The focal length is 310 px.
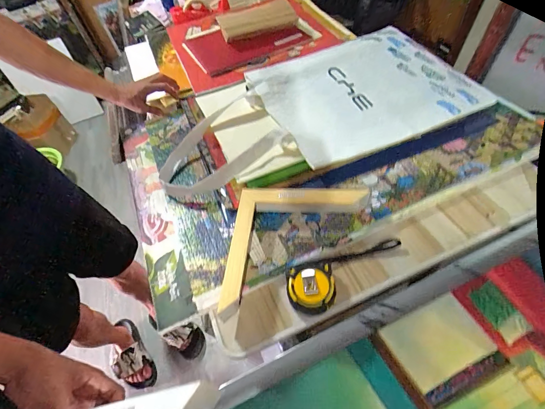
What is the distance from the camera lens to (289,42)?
0.852 meters

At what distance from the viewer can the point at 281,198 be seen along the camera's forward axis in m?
0.477

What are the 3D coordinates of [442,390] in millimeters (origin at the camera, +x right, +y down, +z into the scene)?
(215, 236, 387)

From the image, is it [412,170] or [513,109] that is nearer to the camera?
[412,170]

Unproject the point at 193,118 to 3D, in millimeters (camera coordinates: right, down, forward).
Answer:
(-181, -197, 703)

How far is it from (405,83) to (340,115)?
15.0cm

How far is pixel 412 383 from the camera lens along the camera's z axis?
396 mm

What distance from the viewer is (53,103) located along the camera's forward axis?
190.6 centimetres

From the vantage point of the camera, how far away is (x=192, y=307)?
0.438 m

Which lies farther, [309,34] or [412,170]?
[309,34]

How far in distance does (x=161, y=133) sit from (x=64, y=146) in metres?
1.816

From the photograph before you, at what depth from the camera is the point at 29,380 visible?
14.08 inches

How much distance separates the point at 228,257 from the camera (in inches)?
18.75

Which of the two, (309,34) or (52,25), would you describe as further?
(52,25)

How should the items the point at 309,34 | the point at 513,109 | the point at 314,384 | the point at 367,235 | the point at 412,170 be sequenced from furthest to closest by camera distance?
the point at 309,34 > the point at 513,109 > the point at 412,170 > the point at 367,235 > the point at 314,384

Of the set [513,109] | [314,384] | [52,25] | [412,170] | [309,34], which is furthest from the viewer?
[52,25]

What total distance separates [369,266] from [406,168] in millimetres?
206

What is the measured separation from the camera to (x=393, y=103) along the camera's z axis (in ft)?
2.005

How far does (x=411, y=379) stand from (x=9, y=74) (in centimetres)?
247.7

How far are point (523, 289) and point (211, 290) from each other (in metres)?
0.447

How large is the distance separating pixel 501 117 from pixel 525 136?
56 mm

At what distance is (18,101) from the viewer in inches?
72.96

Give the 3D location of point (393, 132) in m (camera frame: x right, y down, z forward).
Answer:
(0.234, -0.140, 0.593)
